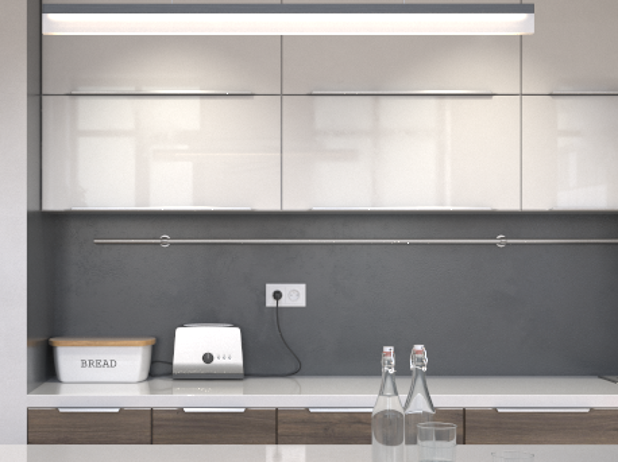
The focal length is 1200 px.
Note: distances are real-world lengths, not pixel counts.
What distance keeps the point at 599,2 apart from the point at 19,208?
2.09m

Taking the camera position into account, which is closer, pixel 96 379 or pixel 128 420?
pixel 128 420

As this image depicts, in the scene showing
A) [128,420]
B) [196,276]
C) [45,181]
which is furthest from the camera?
[196,276]

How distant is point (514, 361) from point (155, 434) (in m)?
1.43

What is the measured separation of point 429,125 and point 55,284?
148 cm

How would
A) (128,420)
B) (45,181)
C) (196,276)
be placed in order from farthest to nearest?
1. (196,276)
2. (45,181)
3. (128,420)

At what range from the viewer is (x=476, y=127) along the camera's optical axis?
416 centimetres

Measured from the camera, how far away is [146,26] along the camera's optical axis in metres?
2.42

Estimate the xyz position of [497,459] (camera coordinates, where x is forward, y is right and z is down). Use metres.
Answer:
(2.21, 0.34, 0.42)

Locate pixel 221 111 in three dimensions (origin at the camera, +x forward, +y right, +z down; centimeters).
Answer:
(411, -30, -41)

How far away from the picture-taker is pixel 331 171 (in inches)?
162

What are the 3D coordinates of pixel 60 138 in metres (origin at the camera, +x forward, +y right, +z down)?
(4.07, -0.85, -0.32)

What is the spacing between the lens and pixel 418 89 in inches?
164

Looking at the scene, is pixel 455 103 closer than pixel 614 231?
Yes

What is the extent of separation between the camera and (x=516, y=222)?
4.49 metres

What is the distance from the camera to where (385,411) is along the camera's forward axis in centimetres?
235

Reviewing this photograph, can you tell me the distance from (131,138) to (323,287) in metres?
0.92

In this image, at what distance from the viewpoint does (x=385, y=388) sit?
2.36 meters

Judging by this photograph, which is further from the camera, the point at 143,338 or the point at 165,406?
the point at 143,338

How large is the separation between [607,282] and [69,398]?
204cm

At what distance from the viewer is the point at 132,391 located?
12.8 ft

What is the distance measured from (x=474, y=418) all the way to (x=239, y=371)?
34.1 inches

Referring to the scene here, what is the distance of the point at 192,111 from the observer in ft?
13.5
